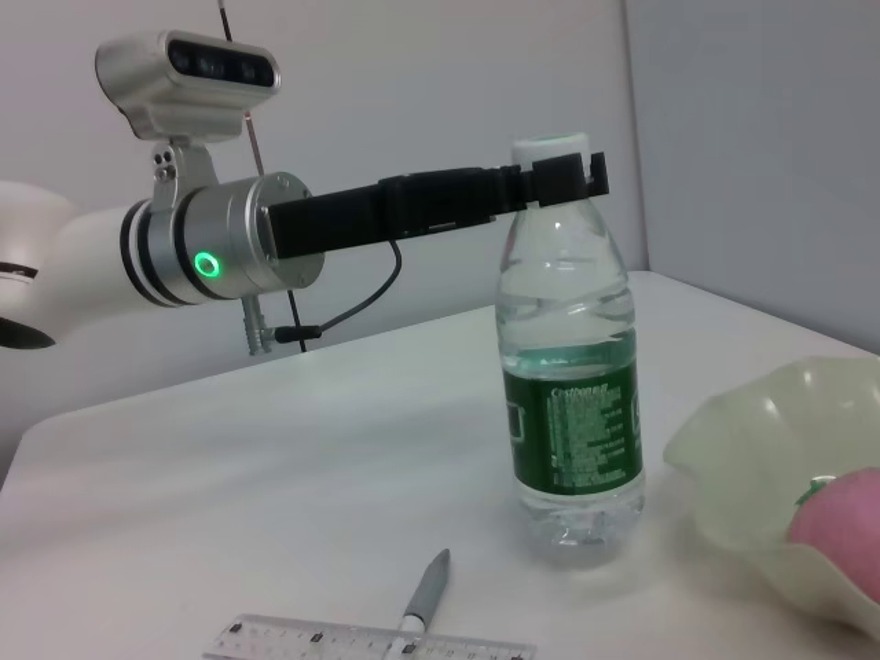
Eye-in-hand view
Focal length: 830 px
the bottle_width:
5.6 centimetres
